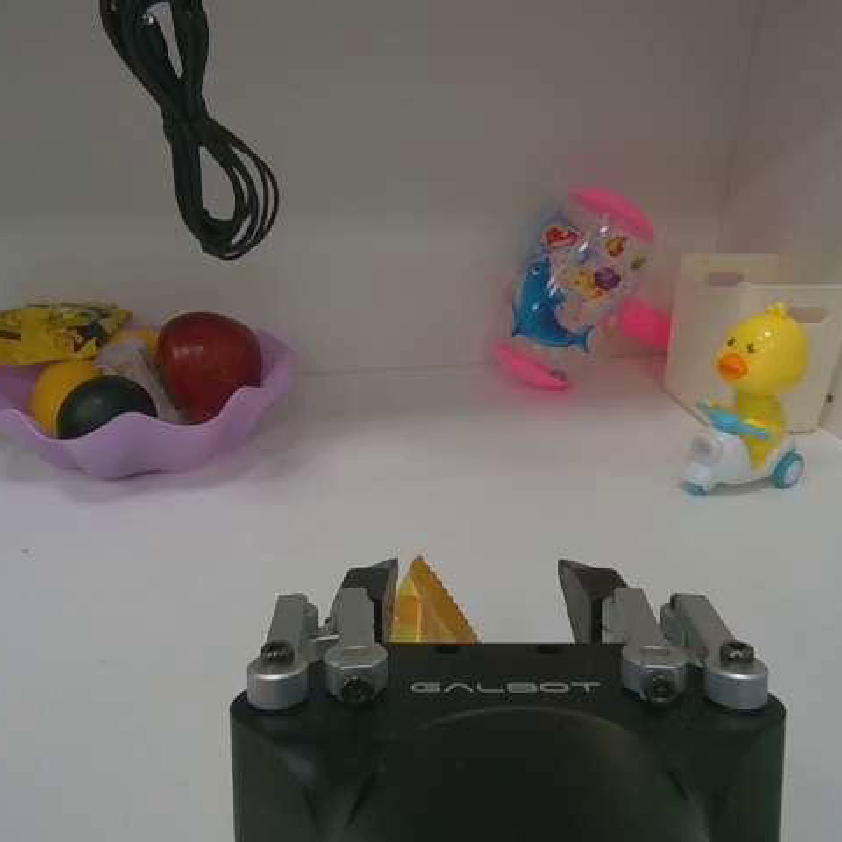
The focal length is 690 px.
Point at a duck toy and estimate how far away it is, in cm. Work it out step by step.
Location: (746, 446)
Opposite edges: (744, 483), (749, 318)
Apparent size = √((749 − 744)² + (483 − 318)²) = 165 px
Physical size ≈ 10.7 cm
Distance = focal length × physical size ÷ apparent size = 690 × 10.7 ÷ 165 = 44.7 cm
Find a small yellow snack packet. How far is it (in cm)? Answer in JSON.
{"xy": [28, 334], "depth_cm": 48.6}
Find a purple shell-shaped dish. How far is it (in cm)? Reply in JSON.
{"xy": [130, 446], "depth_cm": 42.0}
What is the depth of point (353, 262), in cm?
60.2
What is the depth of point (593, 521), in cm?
42.5
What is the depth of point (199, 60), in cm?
28.7
